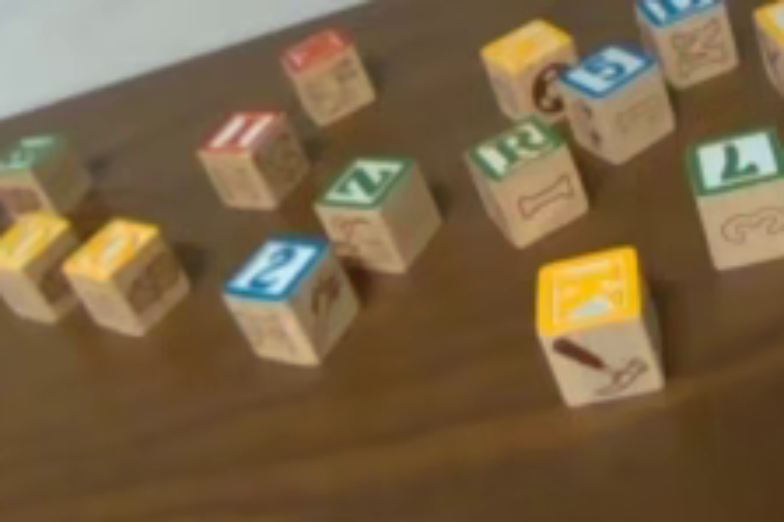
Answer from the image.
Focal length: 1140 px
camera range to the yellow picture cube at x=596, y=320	31.9 cm
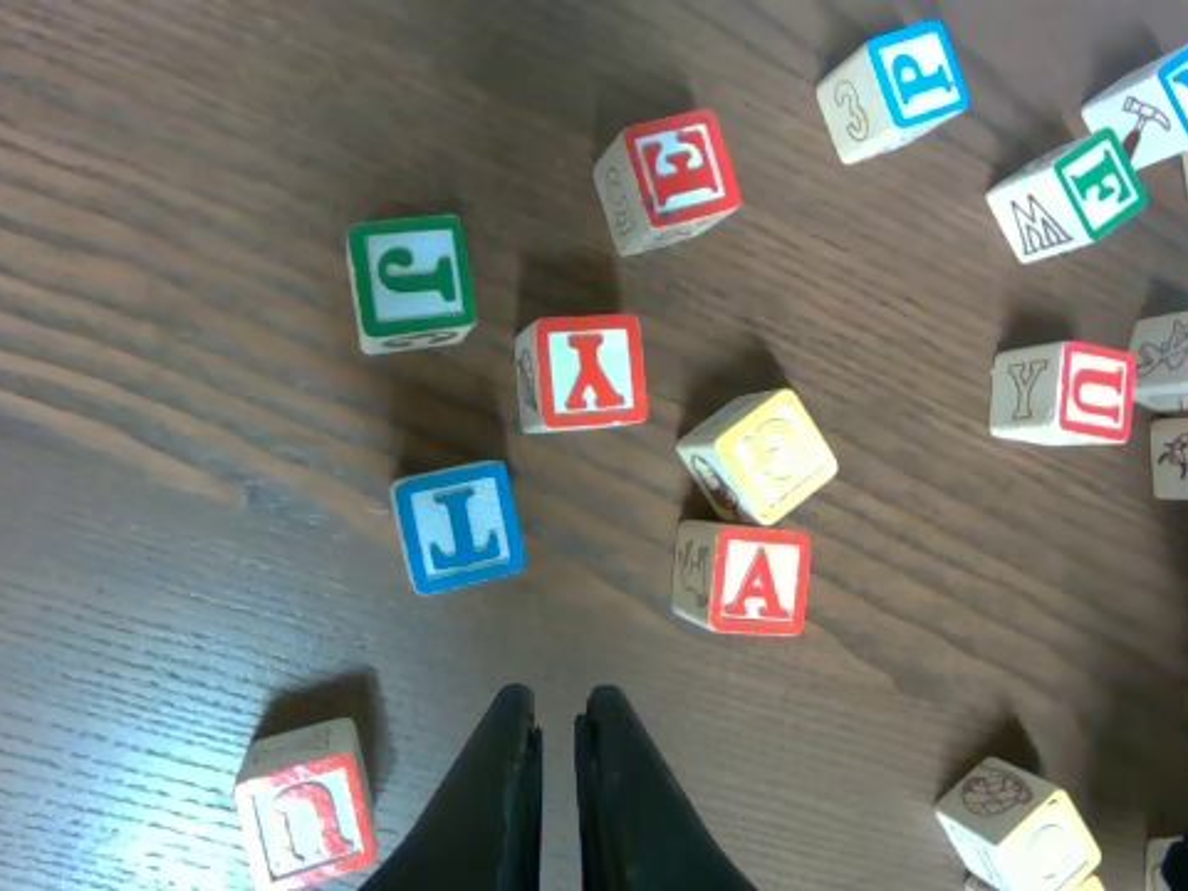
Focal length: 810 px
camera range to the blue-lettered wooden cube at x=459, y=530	21.0 cm
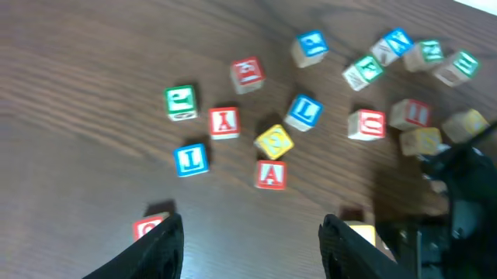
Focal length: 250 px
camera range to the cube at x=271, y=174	27.3 cm
